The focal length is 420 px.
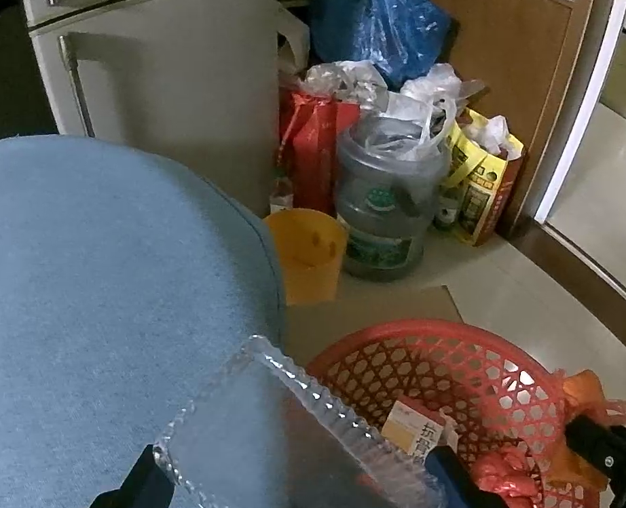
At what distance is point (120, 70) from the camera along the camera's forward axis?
677 mm

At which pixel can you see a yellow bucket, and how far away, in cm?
(307, 254), 94.6 cm

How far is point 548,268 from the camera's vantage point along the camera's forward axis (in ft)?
3.911

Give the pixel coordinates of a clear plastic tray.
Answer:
[297, 488]

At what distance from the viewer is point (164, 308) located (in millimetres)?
244

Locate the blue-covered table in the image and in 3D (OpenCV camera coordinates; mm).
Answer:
(25, 319), at (-196, 35, 234)

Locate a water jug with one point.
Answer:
(388, 203)

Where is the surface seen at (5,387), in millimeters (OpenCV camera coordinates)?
(-190, 72, 196)

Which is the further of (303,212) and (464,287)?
(464,287)

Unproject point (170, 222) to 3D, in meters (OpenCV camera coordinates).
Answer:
(-0.106, -0.027, 0.304)

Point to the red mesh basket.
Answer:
(466, 380)

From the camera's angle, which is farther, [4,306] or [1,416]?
[4,306]

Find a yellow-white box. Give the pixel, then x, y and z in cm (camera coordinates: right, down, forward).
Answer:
(415, 427), at (8.2, 13.3, 29.9)

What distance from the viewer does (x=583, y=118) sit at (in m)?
1.043

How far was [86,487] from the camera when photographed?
0.526 ft

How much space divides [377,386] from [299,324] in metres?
0.138

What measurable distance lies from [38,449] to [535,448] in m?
0.353

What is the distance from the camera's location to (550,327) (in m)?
1.018

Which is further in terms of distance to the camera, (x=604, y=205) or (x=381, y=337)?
(x=604, y=205)

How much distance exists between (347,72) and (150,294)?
0.938 metres

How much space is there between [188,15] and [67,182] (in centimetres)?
53.1

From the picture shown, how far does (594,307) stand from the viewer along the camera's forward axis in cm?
108.5

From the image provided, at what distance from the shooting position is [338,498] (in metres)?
0.088
